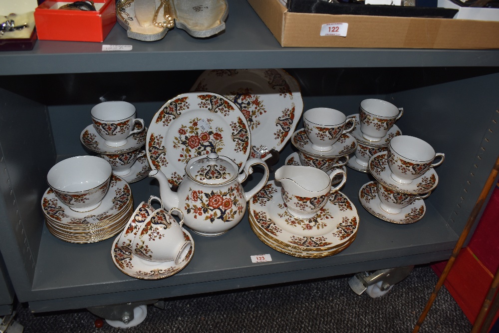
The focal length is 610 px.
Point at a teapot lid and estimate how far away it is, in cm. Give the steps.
Pixel: (211, 169)
Opposite edges: (185, 168), (237, 170)
Size in pixels = sqrt((237 - 185)^2 + (170 - 168)^2) = 52 px
True size: about 9.6 cm
Distance from the camera = focal length * true size / size in pixels = 610 * 9.6 / 52 = 112.6 cm
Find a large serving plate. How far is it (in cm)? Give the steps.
Pixel: (304, 229)
Opposite edges: (249, 212), (356, 229)
Size in pixels = sqrt((356 - 249)^2 + (229 - 212)^2) = 108 px
True size: about 21.3 cm
Distance from the camera = focal length * true size / size in pixels = 610 * 21.3 / 108 = 120.3 cm
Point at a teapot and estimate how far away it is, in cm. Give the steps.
Pixel: (210, 192)
Opposite edges: (163, 202), (267, 179)
Size in pixels = sqrt((267 - 163)^2 + (202 - 179)^2) = 107 px
True size: about 20.0 cm
Distance from the camera = focal length * true size / size in pixels = 610 * 20.0 / 107 = 114.0 cm
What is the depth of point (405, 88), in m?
1.39
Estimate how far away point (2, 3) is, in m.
0.98
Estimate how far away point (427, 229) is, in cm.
126.7
